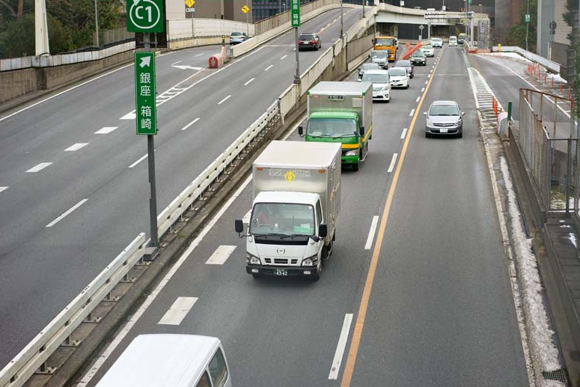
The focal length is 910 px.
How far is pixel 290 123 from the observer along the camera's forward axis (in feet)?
145

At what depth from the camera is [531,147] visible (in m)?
30.5

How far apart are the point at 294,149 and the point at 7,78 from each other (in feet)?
99.7

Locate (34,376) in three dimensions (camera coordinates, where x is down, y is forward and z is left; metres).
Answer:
(3.23, 16.05, 4.49)

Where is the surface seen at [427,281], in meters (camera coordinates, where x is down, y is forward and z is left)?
(2.08, 21.43, -3.27)

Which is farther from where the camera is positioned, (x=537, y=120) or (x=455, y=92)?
(x=455, y=92)

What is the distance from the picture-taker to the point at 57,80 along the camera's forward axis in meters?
54.6

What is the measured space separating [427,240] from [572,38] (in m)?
50.8

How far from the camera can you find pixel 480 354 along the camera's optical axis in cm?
1706

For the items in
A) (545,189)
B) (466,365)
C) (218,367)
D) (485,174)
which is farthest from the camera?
(485,174)

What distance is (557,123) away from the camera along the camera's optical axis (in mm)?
42104

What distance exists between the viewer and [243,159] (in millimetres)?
34549

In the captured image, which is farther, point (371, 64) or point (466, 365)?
point (371, 64)

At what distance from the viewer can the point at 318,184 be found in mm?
21946

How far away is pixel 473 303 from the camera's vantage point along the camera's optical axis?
19914 mm

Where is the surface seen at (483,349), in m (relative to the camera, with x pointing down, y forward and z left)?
(3.00, 17.34, -3.74)

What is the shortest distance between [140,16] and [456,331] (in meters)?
11.0

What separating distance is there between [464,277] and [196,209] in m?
9.68

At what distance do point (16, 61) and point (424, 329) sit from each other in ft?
124

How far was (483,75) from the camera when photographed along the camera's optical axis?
248 ft

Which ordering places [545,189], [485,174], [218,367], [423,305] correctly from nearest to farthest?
[218,367] < [423,305] < [545,189] < [485,174]

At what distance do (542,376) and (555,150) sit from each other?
52.7 feet
